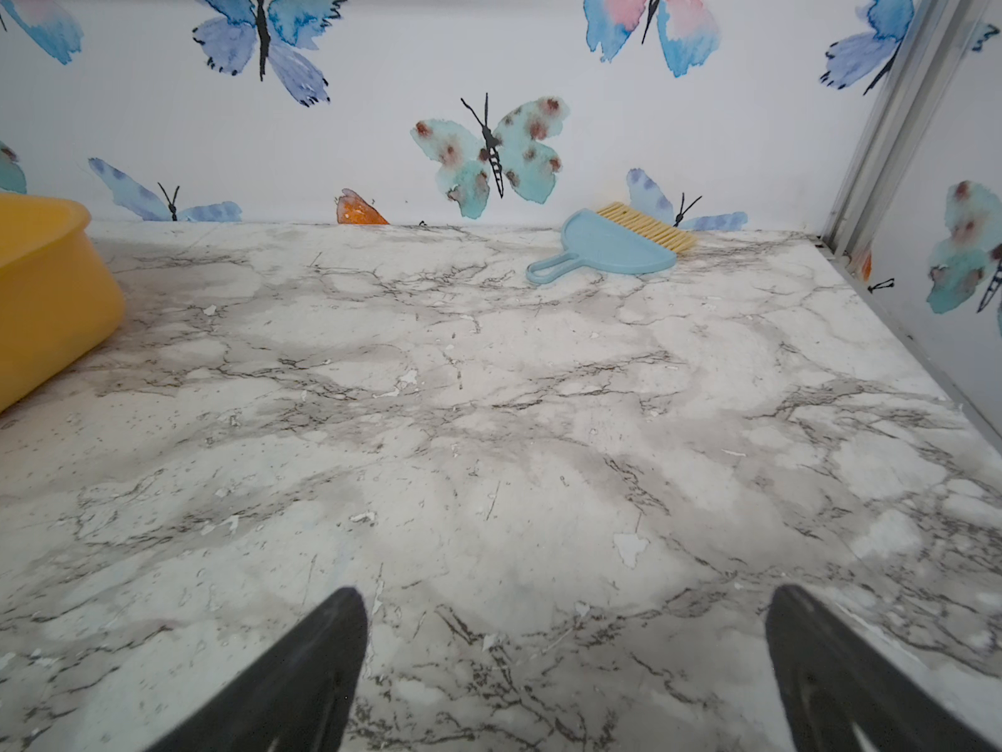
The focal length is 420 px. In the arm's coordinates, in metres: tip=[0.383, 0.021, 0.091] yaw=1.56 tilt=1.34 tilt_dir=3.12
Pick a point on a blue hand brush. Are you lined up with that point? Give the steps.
Blue hand brush: pixel (622, 241)
Spot straight below the gripper: (551, 721)
Gap right in the image: about 0.060 m
Gap up in the image: about 0.332 m
Image right, in the arm's axes = (cos(yaw), sin(yaw)) = (cos(1.56), sin(1.56)) = (0.011, 1.000)
Image up, in the arm's axes = (-sin(yaw), cos(yaw)) = (-1.000, 0.011)
Move = gap right * image right + gap up * image up = 0.060 * (0.011, 1.000) + 0.332 * (-1.000, 0.011) = (-0.331, 0.064) m
New position = tip + move = (0.383, 0.021) + (-0.331, 0.064) = (0.052, 0.085) m
Length of the move = sqrt((-0.331)^2 + 0.064^2) = 0.337 m
Lined up (within 0.02 m)? 0.337 >= 0.02, so no
